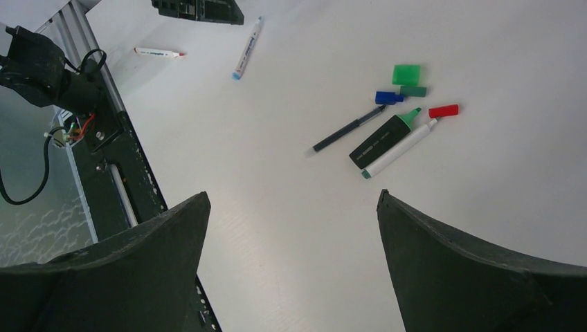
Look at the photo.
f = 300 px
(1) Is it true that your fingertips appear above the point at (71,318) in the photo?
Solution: Yes.
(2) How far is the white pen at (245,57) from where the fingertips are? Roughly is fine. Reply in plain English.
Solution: From the end effector fingertips to the white pen at (245,57) it is 15in.
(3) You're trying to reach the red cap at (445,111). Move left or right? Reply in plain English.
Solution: The side of the gripper that the red cap at (445,111) is on is the right.
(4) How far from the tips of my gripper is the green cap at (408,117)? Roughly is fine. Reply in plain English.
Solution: The gap from the gripper tips to the green cap at (408,117) is around 10in.
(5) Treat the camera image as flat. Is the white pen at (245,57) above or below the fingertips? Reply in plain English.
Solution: The white pen at (245,57) appears above the fingertips in the camera image.
